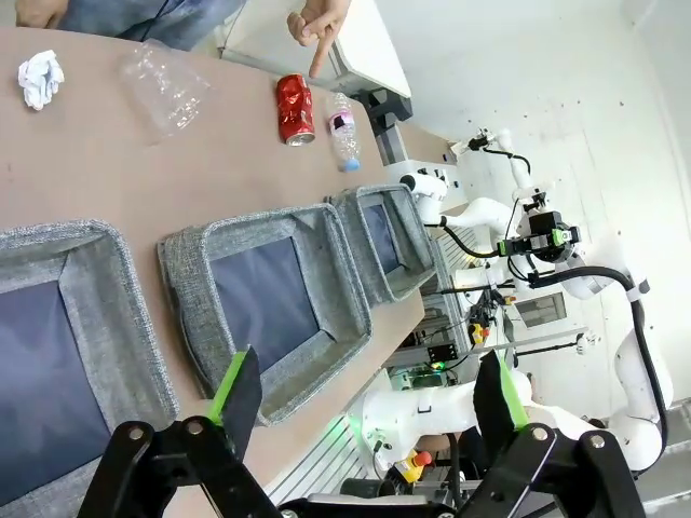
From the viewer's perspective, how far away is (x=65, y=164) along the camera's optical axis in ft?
1.005

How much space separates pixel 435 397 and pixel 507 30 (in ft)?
11.061

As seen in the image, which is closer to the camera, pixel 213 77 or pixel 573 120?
pixel 213 77

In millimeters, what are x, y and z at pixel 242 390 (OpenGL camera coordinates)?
(-36, -42, -123)

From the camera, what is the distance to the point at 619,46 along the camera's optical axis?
2.499 m

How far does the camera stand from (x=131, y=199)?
1.225 feet

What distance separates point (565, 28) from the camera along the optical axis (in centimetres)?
266.5

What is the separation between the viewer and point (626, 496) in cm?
6.3

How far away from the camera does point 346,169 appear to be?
2.609 ft

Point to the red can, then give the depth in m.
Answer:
[294, 107], 0.636 m

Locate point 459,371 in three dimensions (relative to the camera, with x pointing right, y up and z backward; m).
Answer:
(0.668, -0.664, -2.308)

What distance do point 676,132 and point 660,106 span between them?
0.900 feet

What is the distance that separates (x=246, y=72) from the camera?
588 mm

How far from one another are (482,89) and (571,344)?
240.4 cm

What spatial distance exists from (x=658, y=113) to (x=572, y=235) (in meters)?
3.217

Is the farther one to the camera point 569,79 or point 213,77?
point 569,79

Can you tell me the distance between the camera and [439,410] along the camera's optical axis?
2.715 ft
